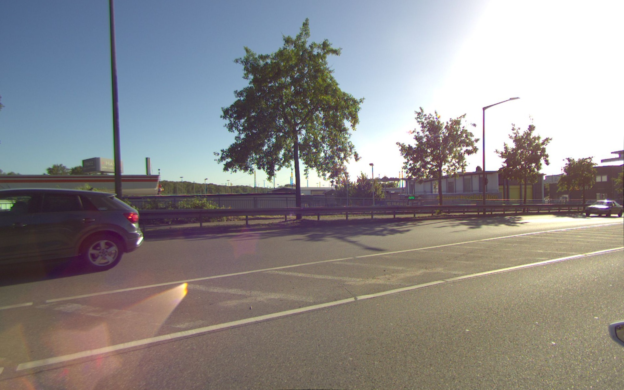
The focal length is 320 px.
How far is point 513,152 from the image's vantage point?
30.1 meters

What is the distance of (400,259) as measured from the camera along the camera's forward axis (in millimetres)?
7580

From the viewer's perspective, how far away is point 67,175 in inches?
729

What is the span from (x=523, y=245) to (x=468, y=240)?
1573 millimetres

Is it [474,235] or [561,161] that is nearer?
[474,235]

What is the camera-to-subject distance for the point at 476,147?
865 inches

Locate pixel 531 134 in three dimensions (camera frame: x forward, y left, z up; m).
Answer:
(31.09, -21.07, 5.84)

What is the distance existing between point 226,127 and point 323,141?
5.47 m

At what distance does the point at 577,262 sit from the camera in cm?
770

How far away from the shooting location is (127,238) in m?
6.33

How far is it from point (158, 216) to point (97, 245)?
1.16 m

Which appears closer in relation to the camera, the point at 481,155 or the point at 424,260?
the point at 424,260

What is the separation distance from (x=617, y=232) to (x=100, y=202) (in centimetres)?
2004

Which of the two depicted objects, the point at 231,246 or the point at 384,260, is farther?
the point at 231,246

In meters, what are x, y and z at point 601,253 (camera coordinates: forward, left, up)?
(8.96, -8.04, -1.51)

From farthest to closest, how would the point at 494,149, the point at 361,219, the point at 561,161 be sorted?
the point at 561,161 → the point at 494,149 → the point at 361,219

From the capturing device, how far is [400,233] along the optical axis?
1276 centimetres

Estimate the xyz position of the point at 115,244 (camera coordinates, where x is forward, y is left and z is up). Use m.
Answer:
(6.25, 3.88, -0.89)

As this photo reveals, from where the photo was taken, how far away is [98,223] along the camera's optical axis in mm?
6067

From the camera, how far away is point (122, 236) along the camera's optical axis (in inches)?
248

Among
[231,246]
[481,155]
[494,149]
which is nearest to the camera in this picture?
[231,246]

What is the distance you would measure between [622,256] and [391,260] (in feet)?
21.7

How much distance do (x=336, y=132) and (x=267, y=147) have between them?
15.4 feet
